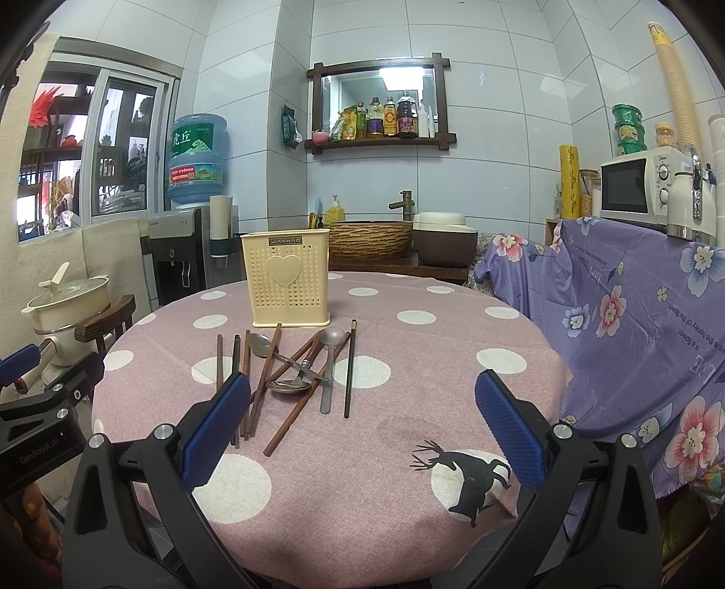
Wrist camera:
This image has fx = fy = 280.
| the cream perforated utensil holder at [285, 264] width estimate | 13.1 cm |
